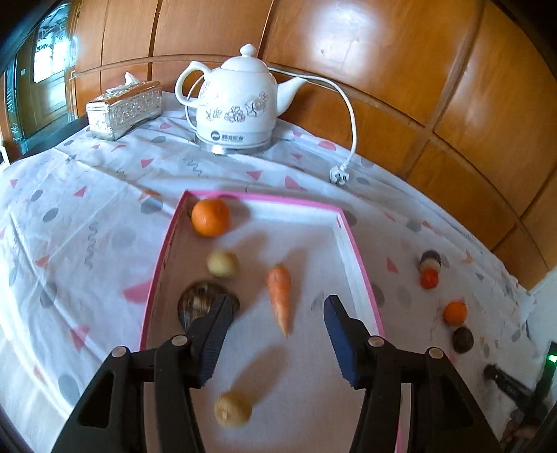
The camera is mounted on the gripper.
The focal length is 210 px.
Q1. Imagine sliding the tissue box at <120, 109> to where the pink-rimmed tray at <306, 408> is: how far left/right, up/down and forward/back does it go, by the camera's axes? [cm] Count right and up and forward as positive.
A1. [34.4, -40.5, -15.8]

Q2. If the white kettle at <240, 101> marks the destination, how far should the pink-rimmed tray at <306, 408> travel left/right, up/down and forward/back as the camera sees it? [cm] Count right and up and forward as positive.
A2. [-7.8, 34.4, 14.2]

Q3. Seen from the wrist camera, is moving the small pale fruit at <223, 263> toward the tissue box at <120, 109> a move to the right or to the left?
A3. left

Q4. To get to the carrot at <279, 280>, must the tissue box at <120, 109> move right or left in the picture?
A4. right

